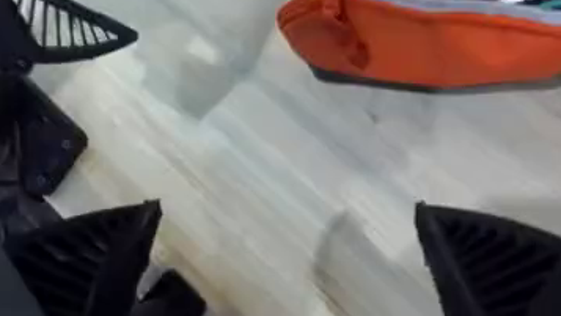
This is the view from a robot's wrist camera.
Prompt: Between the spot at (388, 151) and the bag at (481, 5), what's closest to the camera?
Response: bag at (481, 5)

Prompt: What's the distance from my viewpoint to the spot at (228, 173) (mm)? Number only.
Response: 456

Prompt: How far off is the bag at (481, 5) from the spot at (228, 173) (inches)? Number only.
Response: 8.9

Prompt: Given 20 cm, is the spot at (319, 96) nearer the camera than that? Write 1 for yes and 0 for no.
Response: 0

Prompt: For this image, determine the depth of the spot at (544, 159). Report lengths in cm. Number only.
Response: 38.4

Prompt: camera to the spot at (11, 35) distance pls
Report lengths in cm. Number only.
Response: 28.5

